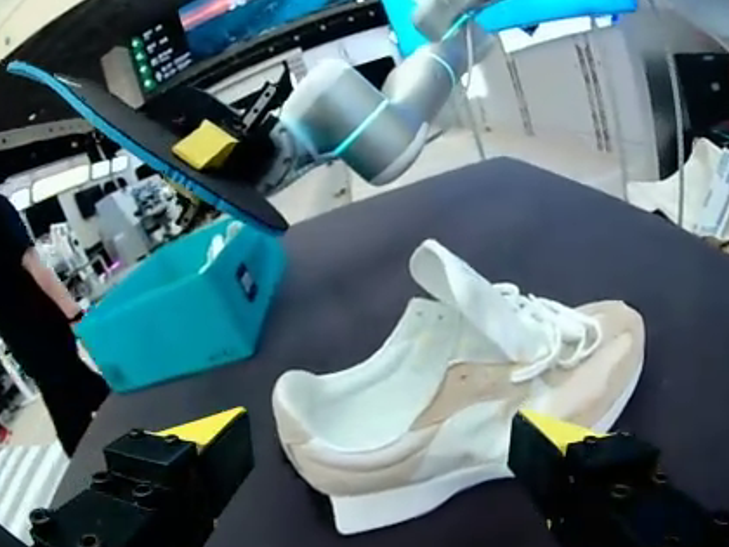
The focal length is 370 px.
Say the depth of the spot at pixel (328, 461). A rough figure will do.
19 cm
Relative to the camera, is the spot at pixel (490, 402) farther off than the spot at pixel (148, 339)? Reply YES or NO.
NO
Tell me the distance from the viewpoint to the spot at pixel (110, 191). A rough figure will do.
655 cm
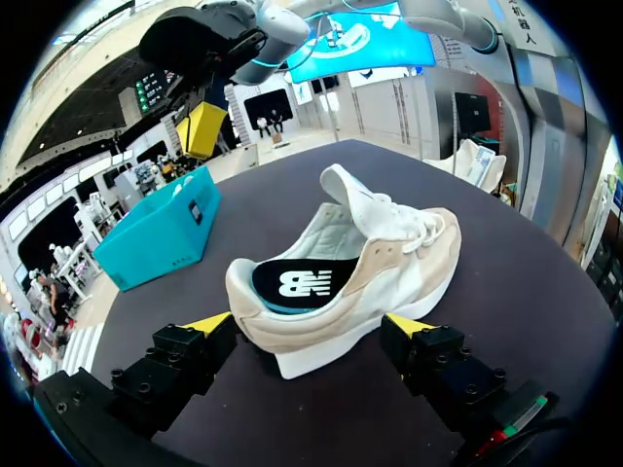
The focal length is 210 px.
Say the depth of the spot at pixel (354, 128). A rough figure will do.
488 cm
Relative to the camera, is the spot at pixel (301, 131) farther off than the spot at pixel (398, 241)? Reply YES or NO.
YES
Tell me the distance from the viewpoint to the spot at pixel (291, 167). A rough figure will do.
75 cm
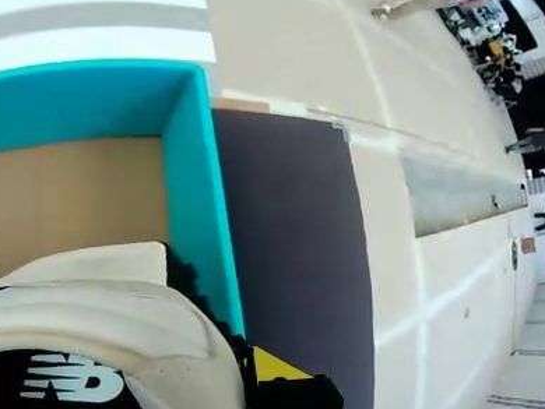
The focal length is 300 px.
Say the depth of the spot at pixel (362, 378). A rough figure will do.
43 cm
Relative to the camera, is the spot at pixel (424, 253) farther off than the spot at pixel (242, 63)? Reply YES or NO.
YES
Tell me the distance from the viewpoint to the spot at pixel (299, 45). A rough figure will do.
169 cm
